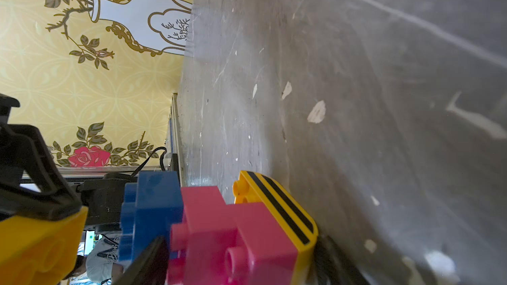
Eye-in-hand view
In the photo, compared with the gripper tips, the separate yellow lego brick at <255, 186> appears higher.
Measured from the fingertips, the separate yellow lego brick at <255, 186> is 1.0 inches away.
